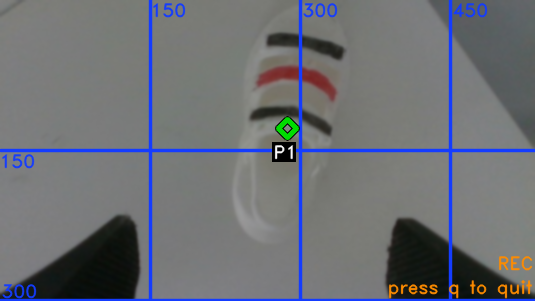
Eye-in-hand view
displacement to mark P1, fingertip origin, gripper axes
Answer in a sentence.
Move 1.6cm to the right, 0.8cm up and 8.7cm forward.

